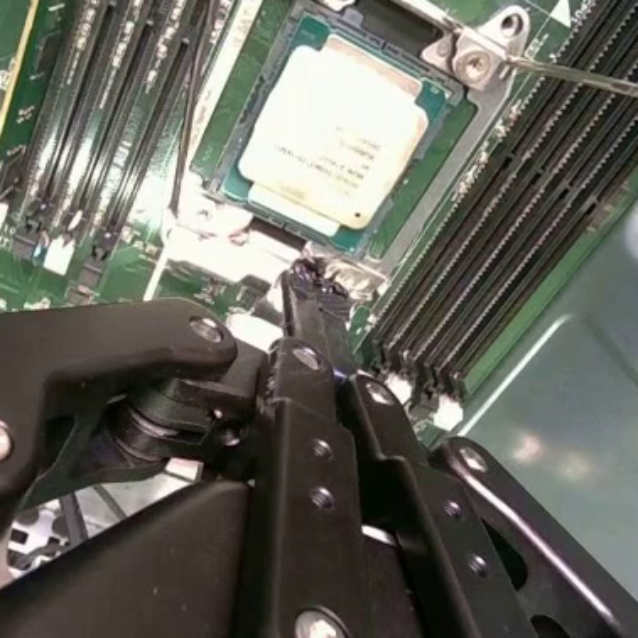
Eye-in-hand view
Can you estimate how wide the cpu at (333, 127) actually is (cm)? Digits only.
4.3

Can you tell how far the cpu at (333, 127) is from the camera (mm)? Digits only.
181

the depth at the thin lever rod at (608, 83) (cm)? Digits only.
13.4

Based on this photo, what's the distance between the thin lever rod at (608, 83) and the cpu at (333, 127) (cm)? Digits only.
6.9

